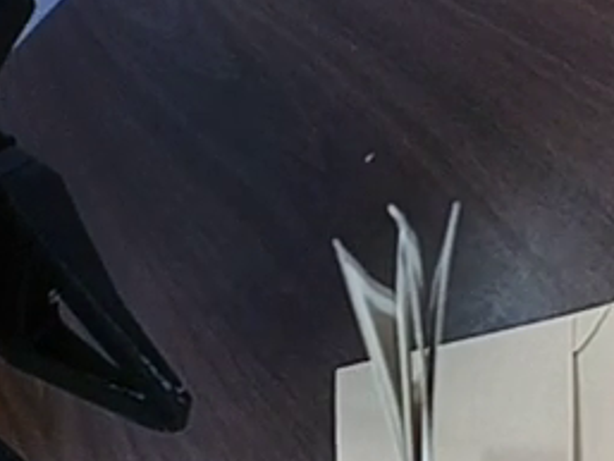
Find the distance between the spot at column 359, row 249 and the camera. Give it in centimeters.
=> Around 33.5 cm
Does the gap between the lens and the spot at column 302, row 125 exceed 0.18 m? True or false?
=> True
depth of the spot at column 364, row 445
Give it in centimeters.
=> Around 29.1 cm
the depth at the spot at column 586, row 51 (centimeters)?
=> Around 32.1 cm
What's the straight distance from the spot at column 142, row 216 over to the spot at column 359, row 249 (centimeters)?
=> Around 13.9 cm
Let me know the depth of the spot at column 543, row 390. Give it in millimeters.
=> Around 264 mm
